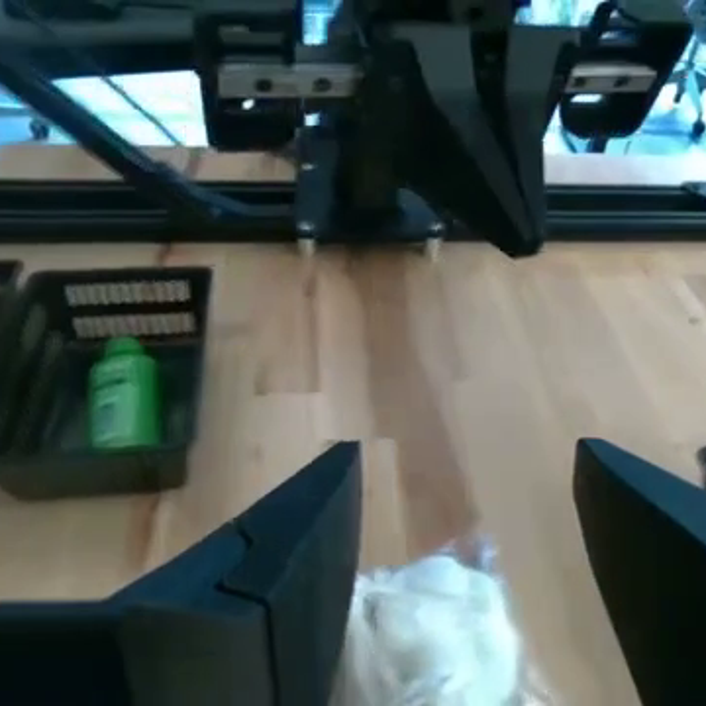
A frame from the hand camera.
How far does the hand have to reach forward to get level with the white packet at (436, 618)?
5.0 inches
Estimate how far the white packet at (436, 618) sits to the left or right of the gripper tips.
Left by 0.1 inches
